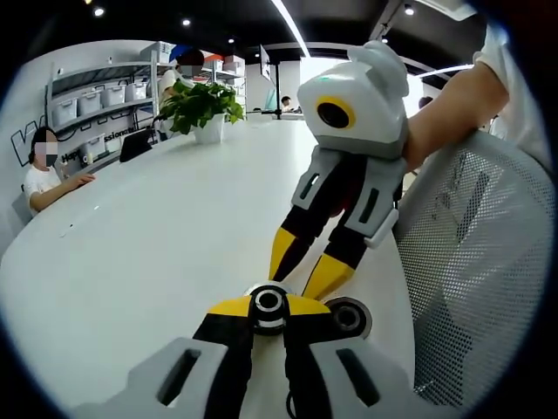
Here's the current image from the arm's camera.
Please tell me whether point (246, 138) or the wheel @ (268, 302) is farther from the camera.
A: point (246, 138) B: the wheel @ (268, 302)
A: point (246, 138)
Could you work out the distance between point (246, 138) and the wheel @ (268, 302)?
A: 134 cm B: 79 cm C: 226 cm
B: 79 cm
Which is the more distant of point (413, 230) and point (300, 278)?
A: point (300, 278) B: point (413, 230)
B: point (413, 230)
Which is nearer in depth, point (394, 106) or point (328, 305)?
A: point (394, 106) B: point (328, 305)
A: point (394, 106)
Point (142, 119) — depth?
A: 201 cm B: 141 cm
A: 201 cm
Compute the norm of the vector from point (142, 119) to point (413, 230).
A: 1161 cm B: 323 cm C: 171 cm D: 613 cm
B: 323 cm
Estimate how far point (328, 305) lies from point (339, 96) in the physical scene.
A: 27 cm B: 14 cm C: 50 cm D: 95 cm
B: 14 cm
